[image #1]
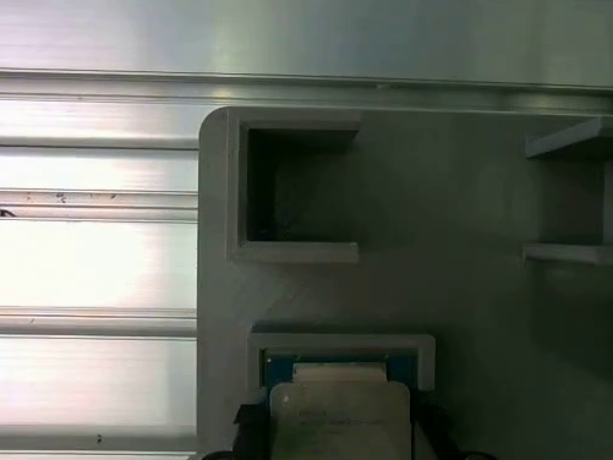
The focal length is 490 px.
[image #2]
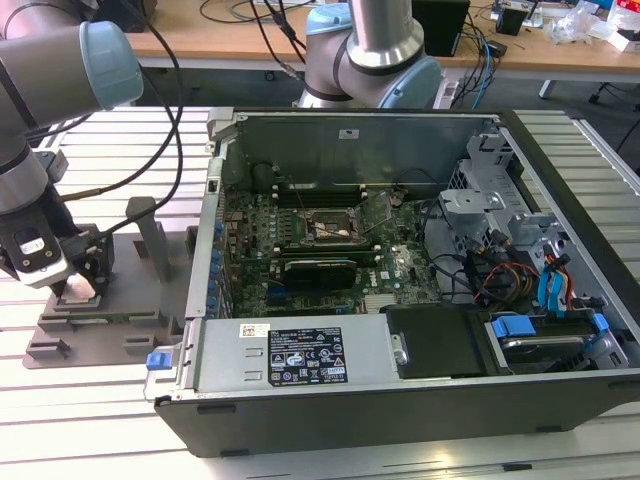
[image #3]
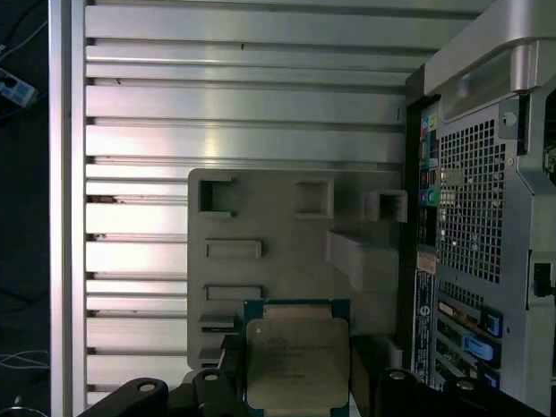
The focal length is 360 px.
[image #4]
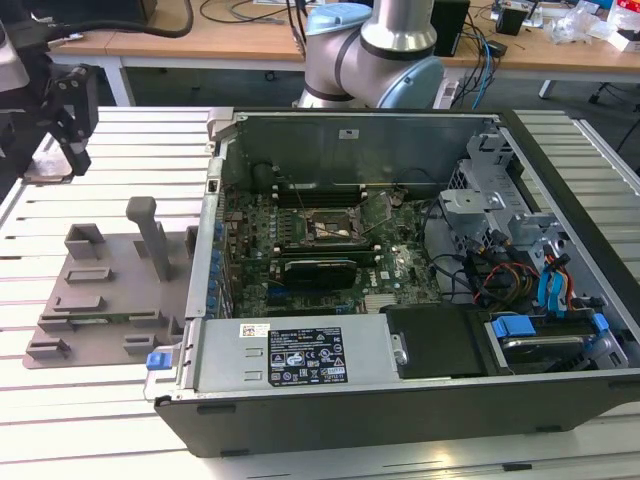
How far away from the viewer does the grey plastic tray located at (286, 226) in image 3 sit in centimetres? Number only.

36.0

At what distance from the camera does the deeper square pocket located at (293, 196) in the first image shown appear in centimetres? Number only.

15.8

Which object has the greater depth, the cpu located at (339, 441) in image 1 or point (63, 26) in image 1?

point (63, 26) in image 1

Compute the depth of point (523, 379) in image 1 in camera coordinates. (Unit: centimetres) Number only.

16.1

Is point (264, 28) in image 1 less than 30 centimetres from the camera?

yes

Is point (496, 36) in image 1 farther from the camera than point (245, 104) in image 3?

no

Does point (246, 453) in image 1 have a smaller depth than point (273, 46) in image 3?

yes

